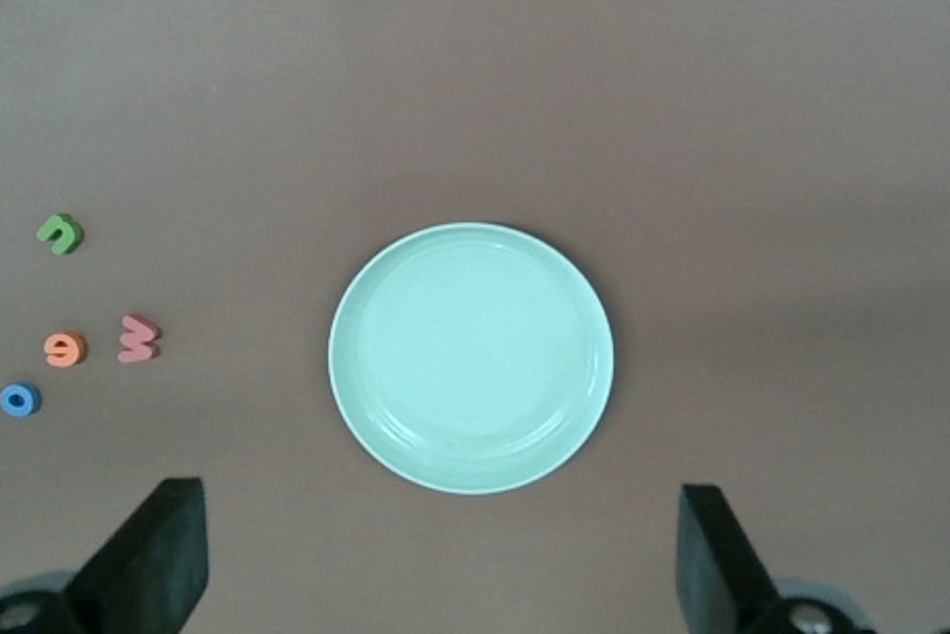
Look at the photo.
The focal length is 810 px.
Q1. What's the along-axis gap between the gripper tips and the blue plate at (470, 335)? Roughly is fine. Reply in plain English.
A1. The approach-axis offset between the TCP and the blue plate at (470, 335) is 40 centimetres.

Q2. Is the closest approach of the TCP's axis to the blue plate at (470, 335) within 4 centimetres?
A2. no

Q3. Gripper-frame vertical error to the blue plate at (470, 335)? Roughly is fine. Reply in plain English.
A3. For the arm to point straight at the blue plate at (470, 335), its up/down shift in the gripper's frame is 8 centimetres down.

